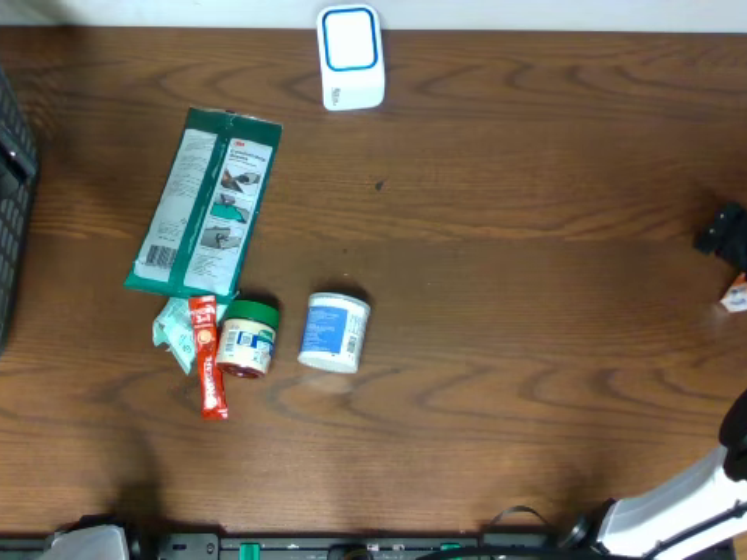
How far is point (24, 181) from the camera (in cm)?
53.8
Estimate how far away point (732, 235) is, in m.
0.805
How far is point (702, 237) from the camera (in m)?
0.834
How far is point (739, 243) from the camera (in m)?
0.805
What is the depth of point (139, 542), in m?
0.702
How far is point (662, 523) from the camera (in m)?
0.609
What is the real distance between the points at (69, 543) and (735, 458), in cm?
55.1
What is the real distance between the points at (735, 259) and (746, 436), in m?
0.380
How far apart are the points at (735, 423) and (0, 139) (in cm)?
57.9
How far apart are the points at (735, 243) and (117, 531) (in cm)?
73.3
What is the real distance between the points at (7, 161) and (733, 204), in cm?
77.4
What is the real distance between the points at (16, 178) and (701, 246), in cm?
74.3
